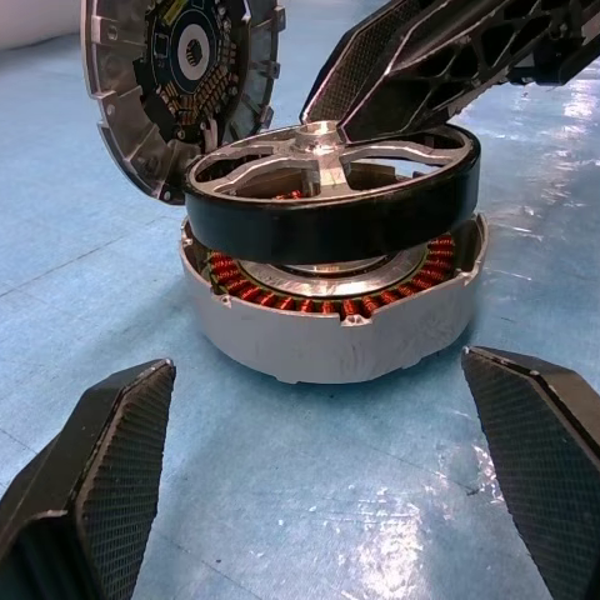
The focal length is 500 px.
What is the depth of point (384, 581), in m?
0.101
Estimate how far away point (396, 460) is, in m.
0.122
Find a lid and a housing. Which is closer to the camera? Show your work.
Lid: pixel (179, 88), depth ≈ 14.4 cm
Housing: pixel (338, 328), depth ≈ 11.6 cm
Compare the depths: 11.6 < 14.4
Closer: housing
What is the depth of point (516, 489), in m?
0.087
